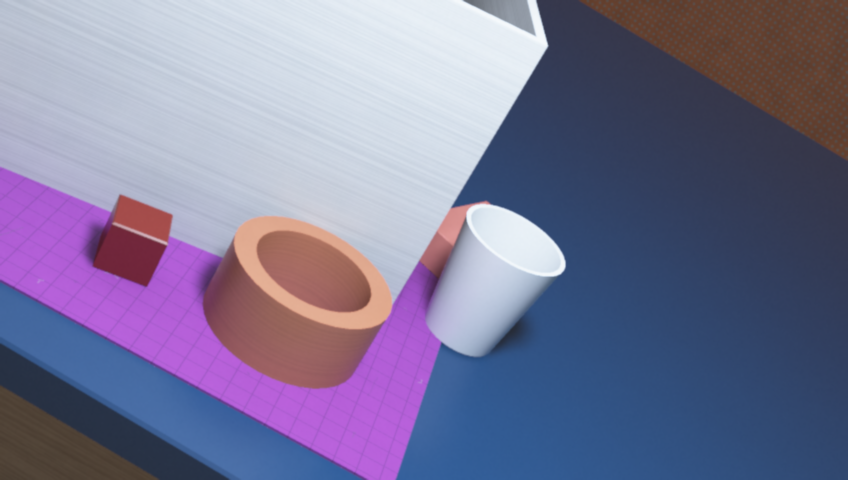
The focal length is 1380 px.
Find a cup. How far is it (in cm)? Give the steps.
Pixel: (489, 281)
Opposite edges: (432, 332), (531, 223)
Apparent size = √((531 − 432)² + (332 − 223)²) = 147 px
Actual size ≈ 10.2 cm
Distance = focal length × actual size ÷ apparent size = 1380 × 10.2 ÷ 147 = 95.8 cm
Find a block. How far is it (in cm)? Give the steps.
Pixel: (133, 240)
Opposite edges: (119, 276), (147, 205)
Apparent size = √((147 − 119)² + (276 − 205)²) = 76 px
Actual size ≈ 4.5 cm
Distance = focal length × actual size ÷ apparent size = 1380 × 4.5 ÷ 76 = 81.7 cm
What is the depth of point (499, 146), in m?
1.259
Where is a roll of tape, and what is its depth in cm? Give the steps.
Pixel: (287, 322)
Opposite edges: (222, 259), (369, 347)
Apparent size = √((369 − 222)² + (347 − 259)²) = 171 px
Actual size ≈ 10.2 cm
Distance = focal length × actual size ÷ apparent size = 1380 × 10.2 ÷ 171 = 82.3 cm
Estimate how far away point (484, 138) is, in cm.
84.4
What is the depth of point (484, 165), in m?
1.207
